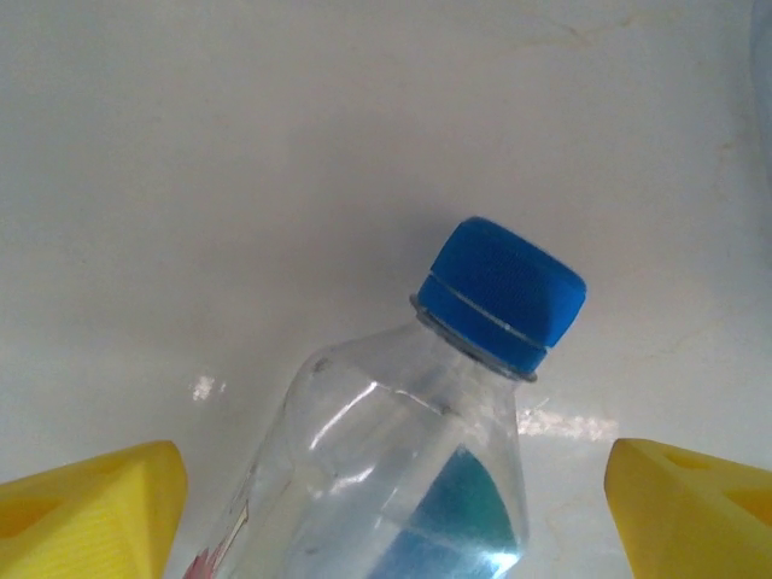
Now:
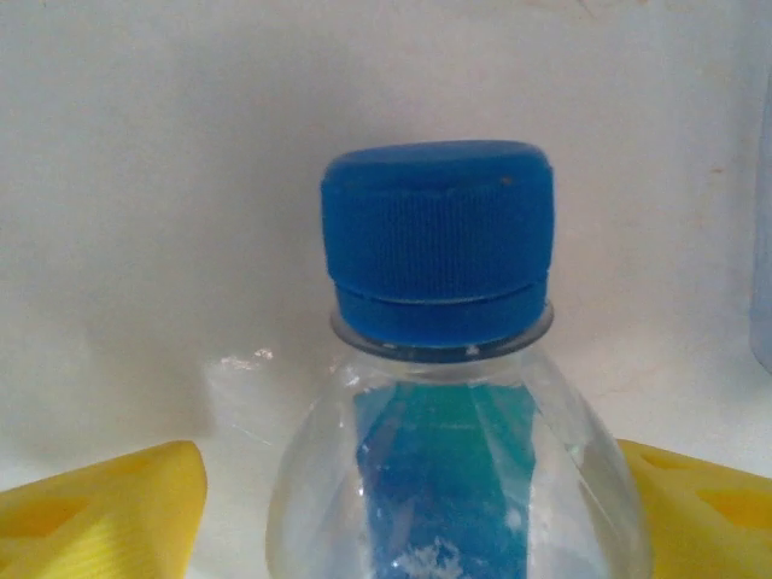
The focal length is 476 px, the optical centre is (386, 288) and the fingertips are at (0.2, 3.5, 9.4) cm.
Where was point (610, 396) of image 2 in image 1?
[660, 356]
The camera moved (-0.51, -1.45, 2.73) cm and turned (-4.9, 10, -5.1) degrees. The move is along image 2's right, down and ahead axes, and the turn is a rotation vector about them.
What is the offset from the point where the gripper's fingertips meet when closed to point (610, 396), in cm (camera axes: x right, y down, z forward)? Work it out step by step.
Same point in image 1: (660, 356)
Lens distortion: small
Corrected for the turn = (660, 356) rotated by (4.9, -10, 5.1) degrees = (552, 330)
Shift in y = 330 - 396 = -66 px
Pixels from centre = 330 - 288 = 42 px
Depth = (focal length × move down - pixels from centre × move ahead) / shift = (476 × (-1.45) - 42 × 2.73) / (-66) = (-690.2 - 114.66) / (-66) = -804.86 / (-66) = 12.2 cm
Right of the camera = (x - centre x) × depth / focal length = (610 - 386) × 12.2 / 476 = 5.7 cm
Down from the camera = (y - centre y) × depth / focal length = (396 - 288) × 12.2 / 476 = 2.8 cm
Offset = (right, down, depth) - fingertips = (5.7, 2.8, 12.2) - (0.2, 3.5, 9.4) = (5.5, -0.7, 2.8) cm
Between the fingers? no
